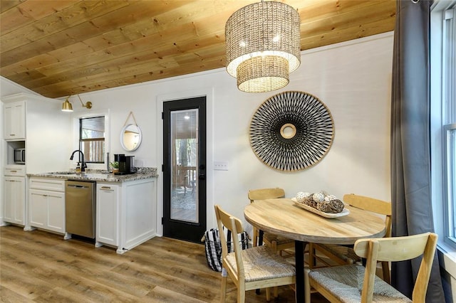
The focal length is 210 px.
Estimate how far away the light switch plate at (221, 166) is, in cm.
276.4
